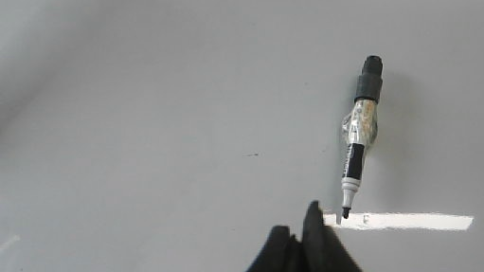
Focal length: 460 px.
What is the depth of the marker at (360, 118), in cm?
38.1
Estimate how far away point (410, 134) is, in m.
0.395
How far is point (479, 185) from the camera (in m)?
0.387
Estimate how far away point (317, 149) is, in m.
0.389
